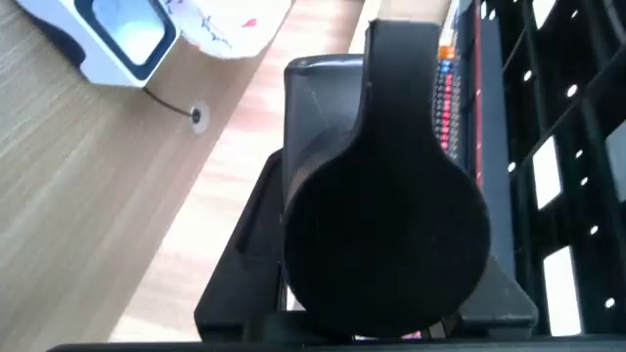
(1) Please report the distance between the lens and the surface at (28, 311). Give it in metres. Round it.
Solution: ~0.32 meters.
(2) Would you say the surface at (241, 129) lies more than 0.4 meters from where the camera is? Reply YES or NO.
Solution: YES.
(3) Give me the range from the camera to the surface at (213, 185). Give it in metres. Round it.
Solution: ~0.56 meters.
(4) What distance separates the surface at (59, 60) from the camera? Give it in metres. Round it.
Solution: ~0.30 meters.
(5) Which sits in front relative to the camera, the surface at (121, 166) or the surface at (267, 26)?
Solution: The surface at (121, 166).
